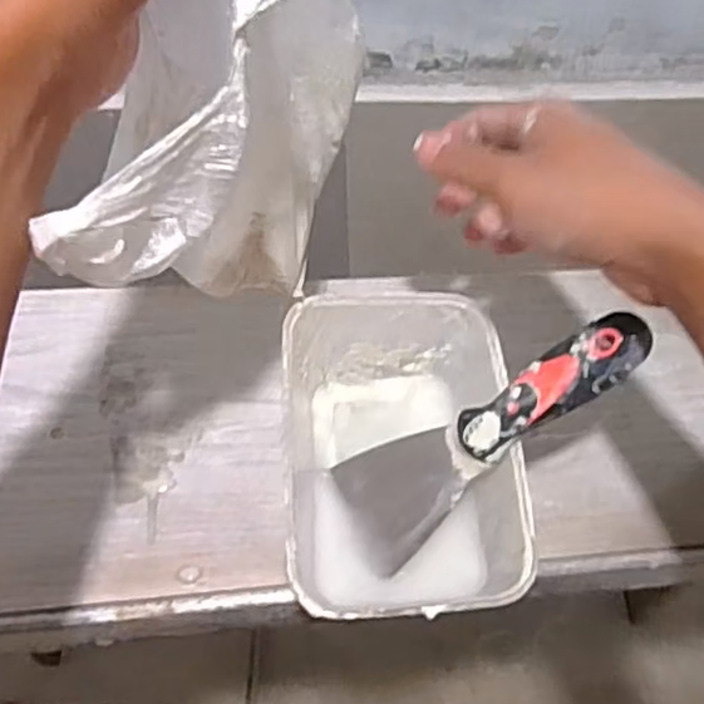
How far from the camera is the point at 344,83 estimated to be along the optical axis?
391 millimetres

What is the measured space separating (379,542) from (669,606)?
50.19 inches

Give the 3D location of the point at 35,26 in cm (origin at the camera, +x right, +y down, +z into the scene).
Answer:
(-9.0, -9.2, 22.5)

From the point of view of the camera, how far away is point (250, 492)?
462 millimetres

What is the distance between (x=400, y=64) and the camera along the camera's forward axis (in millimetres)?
752

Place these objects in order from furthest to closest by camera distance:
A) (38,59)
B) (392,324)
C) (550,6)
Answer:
(550,6) > (392,324) > (38,59)

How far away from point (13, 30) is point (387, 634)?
139.0 cm

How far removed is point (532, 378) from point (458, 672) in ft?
3.936

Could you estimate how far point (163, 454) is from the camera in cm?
46.9

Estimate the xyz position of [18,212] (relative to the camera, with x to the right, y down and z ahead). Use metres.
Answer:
(-0.103, -0.043, 0.248)

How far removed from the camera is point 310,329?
17.79 inches

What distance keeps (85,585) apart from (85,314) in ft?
0.567

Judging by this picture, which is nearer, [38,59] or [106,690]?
[38,59]

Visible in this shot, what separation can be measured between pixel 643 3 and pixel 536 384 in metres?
0.505

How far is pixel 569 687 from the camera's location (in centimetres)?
145.8

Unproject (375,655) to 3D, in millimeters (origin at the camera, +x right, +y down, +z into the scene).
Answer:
(44, 544, 1448)

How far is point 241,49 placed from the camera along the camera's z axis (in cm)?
26.5

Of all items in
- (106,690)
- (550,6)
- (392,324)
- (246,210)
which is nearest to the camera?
(246,210)

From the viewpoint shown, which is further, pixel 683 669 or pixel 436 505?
pixel 683 669

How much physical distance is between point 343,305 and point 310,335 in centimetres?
2.5

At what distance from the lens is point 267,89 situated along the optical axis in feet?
1.139

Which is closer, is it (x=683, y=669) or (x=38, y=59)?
(x=38, y=59)

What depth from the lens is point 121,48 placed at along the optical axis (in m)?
0.257
